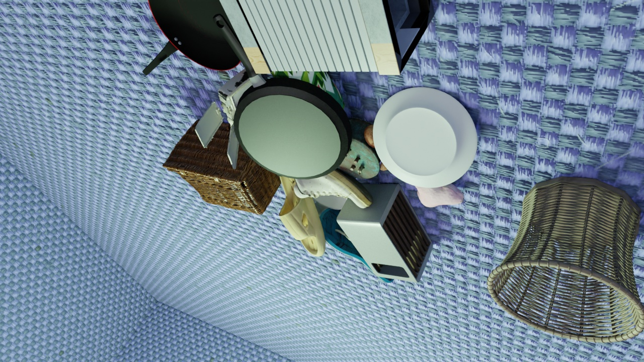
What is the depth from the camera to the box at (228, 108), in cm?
94.3
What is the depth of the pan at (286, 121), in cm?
82.5
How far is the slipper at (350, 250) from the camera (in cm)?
118.7
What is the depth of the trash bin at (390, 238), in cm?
108.5
